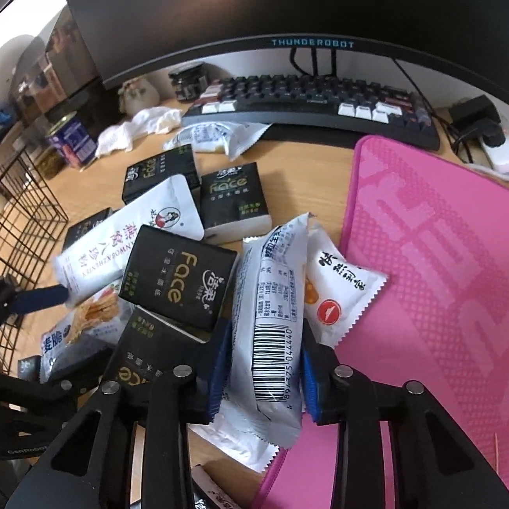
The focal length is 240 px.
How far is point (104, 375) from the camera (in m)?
0.100
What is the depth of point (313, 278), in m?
0.130
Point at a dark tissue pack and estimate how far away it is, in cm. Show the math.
Pixel: (178, 278)
Edges: (164, 317), (189, 239)
Span in the image = sqrt((189 - 164)^2 + (317 - 239)^2) = 82 px
Real span ≈ 4.5 cm
Distance = focal length * real span / span in the image = 240 * 4.5 / 82 = 13.2 cm
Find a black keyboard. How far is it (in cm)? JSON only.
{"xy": [326, 110], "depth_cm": 21.3}
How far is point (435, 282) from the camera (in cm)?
12.9
